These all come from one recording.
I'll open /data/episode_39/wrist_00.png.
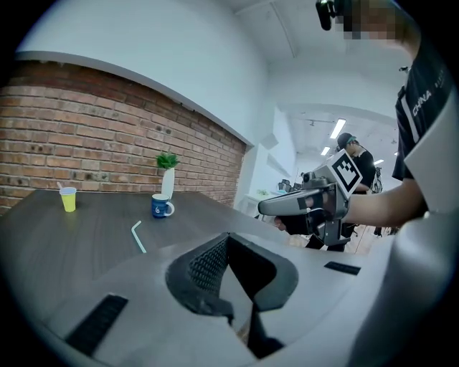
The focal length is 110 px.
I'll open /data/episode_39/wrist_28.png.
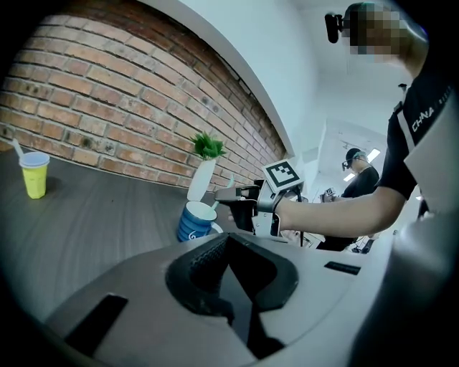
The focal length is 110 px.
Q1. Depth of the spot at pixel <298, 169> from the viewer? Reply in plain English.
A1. Its depth is about 1.26 meters.

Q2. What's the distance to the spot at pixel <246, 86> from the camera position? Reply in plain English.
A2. I'd estimate 0.54 meters.

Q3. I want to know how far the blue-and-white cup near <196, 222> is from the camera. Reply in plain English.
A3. Its depth is about 0.20 meters.

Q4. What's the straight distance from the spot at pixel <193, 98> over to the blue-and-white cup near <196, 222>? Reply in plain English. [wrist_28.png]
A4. About 0.51 meters.

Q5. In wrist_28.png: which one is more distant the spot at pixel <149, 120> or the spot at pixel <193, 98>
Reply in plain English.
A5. The spot at pixel <193, 98>, I'd say.

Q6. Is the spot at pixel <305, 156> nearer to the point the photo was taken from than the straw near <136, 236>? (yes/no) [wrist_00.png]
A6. No

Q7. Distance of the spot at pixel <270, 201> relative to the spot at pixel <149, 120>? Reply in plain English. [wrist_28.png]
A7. 0.49 meters or so.

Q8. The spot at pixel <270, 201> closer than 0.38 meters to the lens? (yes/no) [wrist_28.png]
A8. Yes

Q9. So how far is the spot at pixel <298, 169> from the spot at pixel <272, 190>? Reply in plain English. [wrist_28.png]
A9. That's roughly 1.37 meters.

